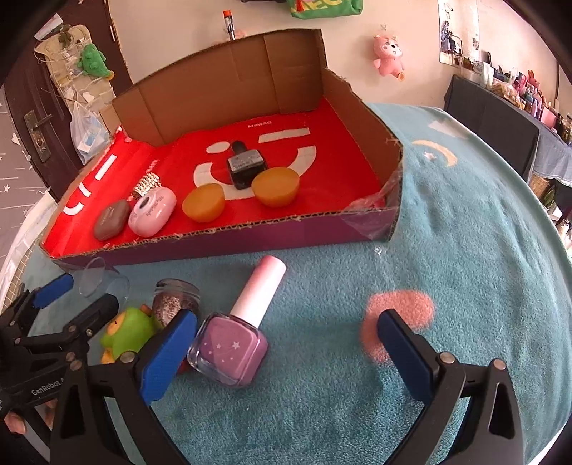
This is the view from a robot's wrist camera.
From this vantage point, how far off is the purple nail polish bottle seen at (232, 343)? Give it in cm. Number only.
9.7
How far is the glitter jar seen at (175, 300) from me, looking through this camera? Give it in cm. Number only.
11.1
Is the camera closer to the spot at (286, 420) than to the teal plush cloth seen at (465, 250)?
yes
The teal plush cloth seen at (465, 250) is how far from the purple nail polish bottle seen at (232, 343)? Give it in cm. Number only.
16.5
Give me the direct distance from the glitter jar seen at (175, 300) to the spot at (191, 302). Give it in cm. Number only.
1.0
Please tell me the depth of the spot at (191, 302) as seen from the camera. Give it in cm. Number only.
11.6
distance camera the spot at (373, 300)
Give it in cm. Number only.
11.7
